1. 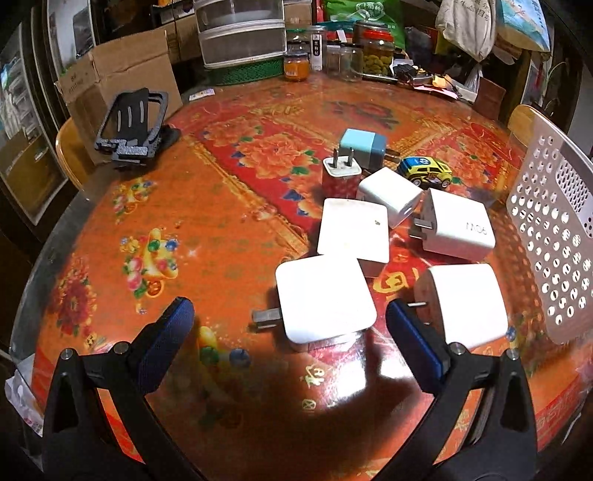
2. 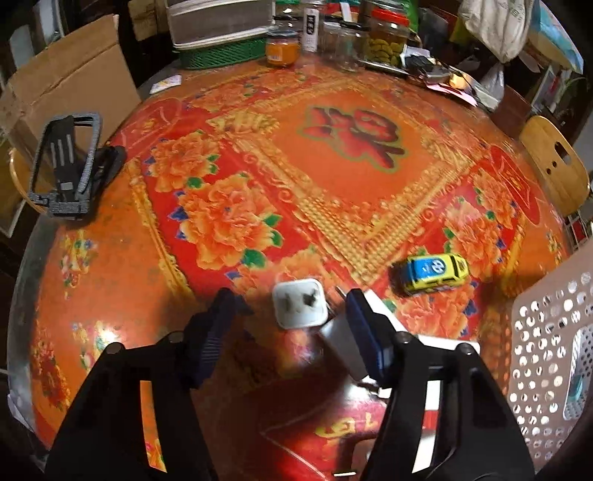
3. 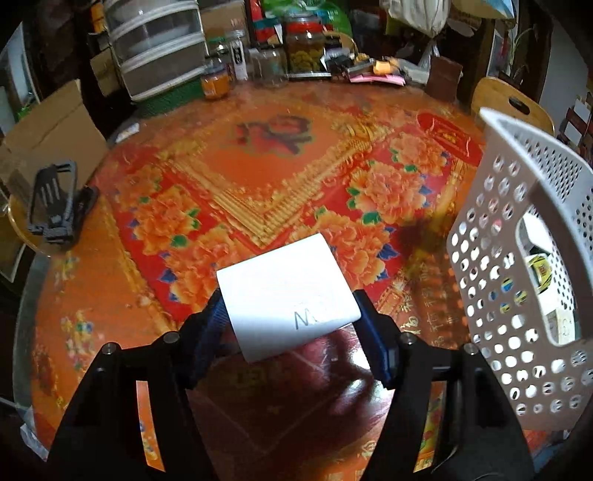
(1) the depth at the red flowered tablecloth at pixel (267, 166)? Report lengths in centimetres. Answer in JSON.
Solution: {"answer_cm": 26.1}
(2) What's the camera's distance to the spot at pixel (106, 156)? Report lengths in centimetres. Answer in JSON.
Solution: {"answer_cm": 35.7}
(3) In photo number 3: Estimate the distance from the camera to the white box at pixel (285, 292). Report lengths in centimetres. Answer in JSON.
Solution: {"answer_cm": 10.1}
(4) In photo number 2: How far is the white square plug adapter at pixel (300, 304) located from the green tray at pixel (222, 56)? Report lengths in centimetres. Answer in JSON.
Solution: {"answer_cm": 48.8}
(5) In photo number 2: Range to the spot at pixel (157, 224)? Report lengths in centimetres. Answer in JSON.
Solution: {"answer_cm": 18.4}
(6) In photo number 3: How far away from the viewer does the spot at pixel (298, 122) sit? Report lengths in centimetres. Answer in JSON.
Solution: {"answer_cm": 32.3}
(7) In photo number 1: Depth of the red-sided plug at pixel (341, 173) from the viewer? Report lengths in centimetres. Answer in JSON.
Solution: {"answer_cm": 17.0}
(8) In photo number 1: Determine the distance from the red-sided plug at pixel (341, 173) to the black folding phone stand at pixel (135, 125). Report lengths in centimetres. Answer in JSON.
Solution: {"answer_cm": 28.2}
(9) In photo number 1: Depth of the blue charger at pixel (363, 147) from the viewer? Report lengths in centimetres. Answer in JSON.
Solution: {"answer_cm": 19.9}
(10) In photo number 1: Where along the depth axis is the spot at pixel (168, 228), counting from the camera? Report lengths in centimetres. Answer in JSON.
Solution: {"answer_cm": 19.1}
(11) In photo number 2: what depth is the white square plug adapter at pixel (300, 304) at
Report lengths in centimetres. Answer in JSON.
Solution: {"answer_cm": 12.0}
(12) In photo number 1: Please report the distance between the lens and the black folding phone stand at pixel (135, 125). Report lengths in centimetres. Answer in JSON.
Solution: {"answer_cm": 23.7}
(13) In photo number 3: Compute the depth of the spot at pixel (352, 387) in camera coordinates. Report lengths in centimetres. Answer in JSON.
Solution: {"answer_cm": 12.3}
